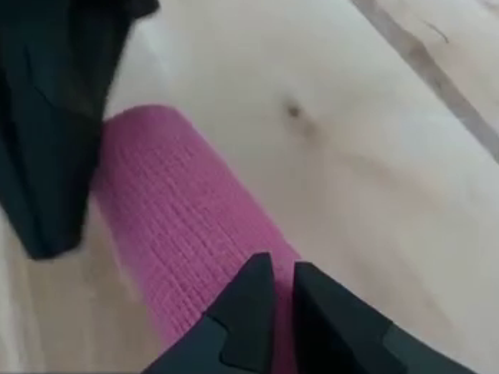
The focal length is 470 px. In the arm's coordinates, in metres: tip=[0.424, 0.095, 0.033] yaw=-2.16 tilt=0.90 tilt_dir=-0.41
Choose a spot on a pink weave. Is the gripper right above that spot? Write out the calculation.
Pink weave: at (188, 222)
Spot straight below the gripper: (302, 323)
Gap right in the image ≈ -0.025 m
Gap up in the image ≈ 0.017 m
Image right, in the arm's axes = (cos(yaw), sin(yaw)) = (cos(-2.16), sin(-2.16)) = (-0.556, -0.831)
Image up, in the arm's axes = (-sin(yaw), cos(yaw)) = (0.831, -0.556)
Move = gap right × image right + gap up × image up = -0.025 × (-0.556, -0.831) + 0.017 × (0.831, -0.556) = (0.028, 0.011) m
Target = tip + move = (0.424, 0.095) + (0.028, 0.011) = (0.452, 0.106) m
Length of the move = √(0.028² + 0.011²) = 0.030 m
Lined up (within 0.02 m)? 0.030 ≥ 0.02, so no
